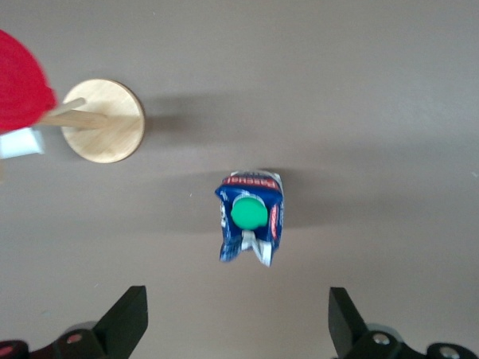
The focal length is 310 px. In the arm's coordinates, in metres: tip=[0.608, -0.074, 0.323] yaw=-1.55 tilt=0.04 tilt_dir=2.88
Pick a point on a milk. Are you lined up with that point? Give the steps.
Milk: pixel (251, 216)
Spot straight below the gripper: (247, 236)
Offset right in the picture ≈ 0.003 m
Offset up in the picture ≈ 0.020 m
Picture right, in the arm's axes = (cos(yaw), sin(yaw)) = (cos(-1.55), sin(-1.55)) = (0.021, -1.000)
Picture up, in the arm's axes = (-sin(yaw), cos(yaw)) = (1.000, 0.021)
Move = offset right × picture right + offset up × picture up = 0.003 × (0.021, -1.000) + 0.020 × (1.000, 0.021) = (0.020, -0.003) m
New position = tip + move = (0.608, -0.074) + (0.020, -0.003) = (0.628, -0.077) m
Distance to move = √(0.020² + (-0.003)²) = 0.02022 m
Lined up (within 0.02 m)? 0.02022 ≥ 0.02, so no
